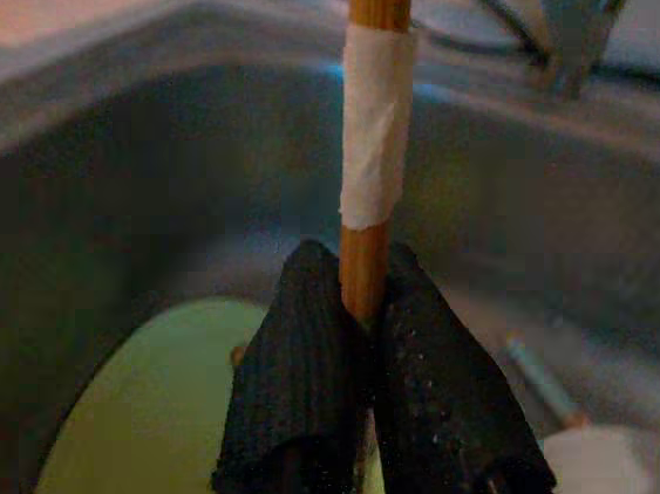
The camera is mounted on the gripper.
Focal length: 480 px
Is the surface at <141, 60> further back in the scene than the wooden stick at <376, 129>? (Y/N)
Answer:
Y
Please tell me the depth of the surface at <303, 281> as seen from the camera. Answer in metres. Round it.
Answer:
Depth: 0.08 metres.
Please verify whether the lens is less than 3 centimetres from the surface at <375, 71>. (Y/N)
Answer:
N
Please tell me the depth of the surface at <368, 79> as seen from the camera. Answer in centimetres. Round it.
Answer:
I'd estimate 6 centimetres.
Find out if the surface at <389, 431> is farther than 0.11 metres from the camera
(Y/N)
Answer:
N
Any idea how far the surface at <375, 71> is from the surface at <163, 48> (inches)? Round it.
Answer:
Around 11 inches, point to point.
